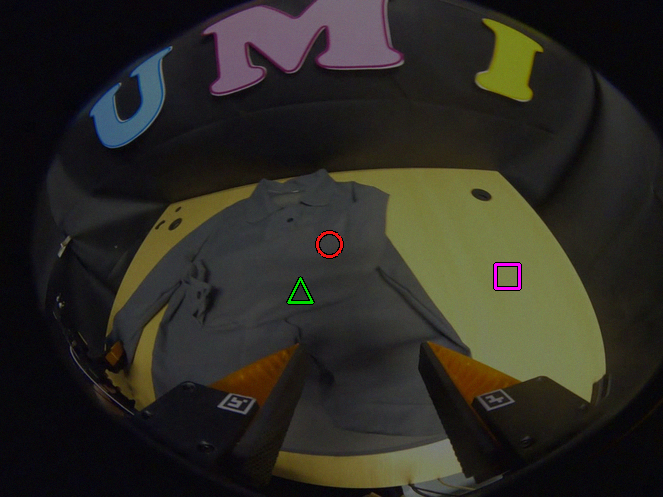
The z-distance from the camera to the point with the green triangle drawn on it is 33 cm.
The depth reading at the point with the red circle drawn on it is 39 cm.
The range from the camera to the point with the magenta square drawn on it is 28 cm.
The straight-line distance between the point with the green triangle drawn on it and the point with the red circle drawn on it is 11 cm.
